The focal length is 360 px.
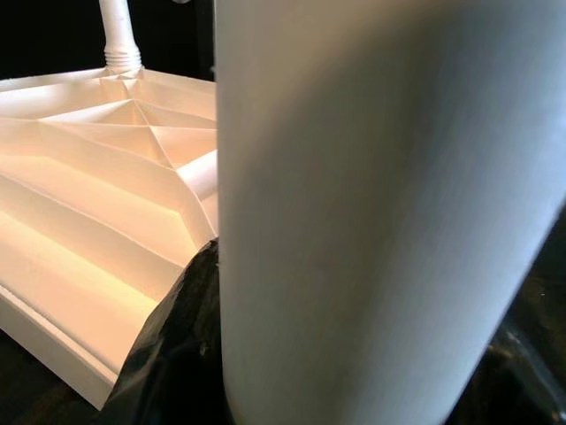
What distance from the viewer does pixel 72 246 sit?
172 millimetres

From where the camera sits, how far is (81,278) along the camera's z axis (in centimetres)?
15.8

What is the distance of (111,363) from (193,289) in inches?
3.30

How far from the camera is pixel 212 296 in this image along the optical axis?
6.5 centimetres

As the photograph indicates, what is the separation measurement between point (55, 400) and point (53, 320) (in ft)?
0.094

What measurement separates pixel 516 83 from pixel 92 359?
0.472 feet

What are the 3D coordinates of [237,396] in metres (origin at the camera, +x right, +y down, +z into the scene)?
(-0.008, 0.033, 0.061)

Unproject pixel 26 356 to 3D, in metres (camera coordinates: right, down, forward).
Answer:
(-0.104, 0.062, 0.145)

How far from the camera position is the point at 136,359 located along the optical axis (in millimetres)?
58

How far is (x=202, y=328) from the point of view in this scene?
60 mm

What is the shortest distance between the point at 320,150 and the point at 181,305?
0.037 meters

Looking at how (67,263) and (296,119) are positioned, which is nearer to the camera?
(296,119)

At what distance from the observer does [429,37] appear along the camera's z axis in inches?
1.59

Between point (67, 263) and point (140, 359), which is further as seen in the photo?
point (67, 263)

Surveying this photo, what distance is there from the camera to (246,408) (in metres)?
0.061

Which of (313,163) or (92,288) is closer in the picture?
(313,163)

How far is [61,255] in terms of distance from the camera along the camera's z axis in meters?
0.169

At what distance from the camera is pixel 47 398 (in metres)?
0.132

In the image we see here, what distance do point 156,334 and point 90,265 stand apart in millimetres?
125

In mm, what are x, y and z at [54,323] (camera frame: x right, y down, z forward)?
(-87, 45, 135)
